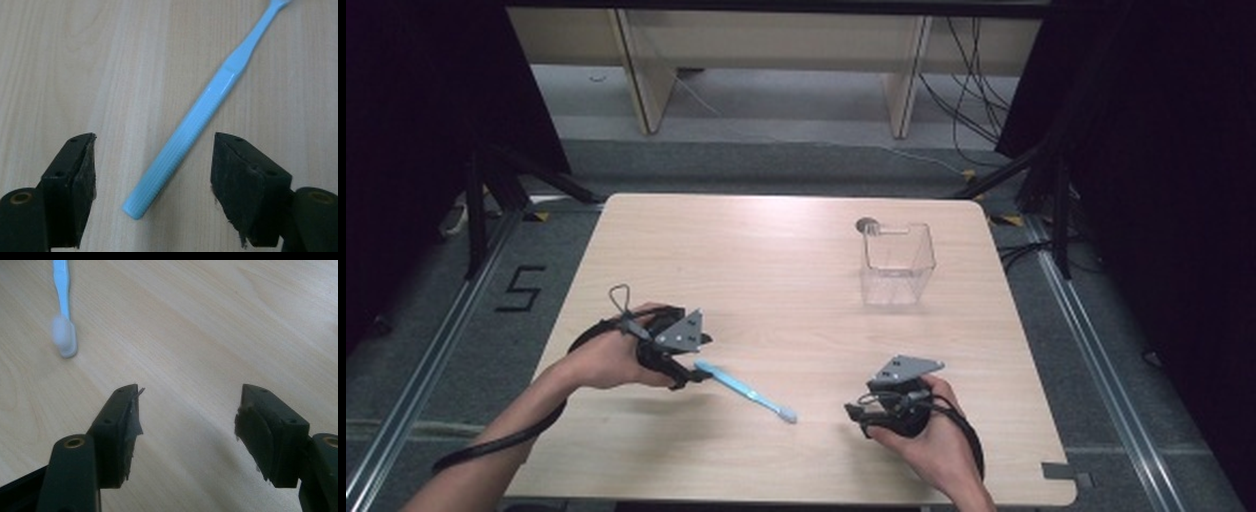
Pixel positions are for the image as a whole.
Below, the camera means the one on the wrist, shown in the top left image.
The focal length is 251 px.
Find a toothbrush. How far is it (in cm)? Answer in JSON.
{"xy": [203, 108], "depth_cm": 14.7}
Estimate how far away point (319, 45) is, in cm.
14.9
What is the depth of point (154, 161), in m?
0.147
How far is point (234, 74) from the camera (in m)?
0.150
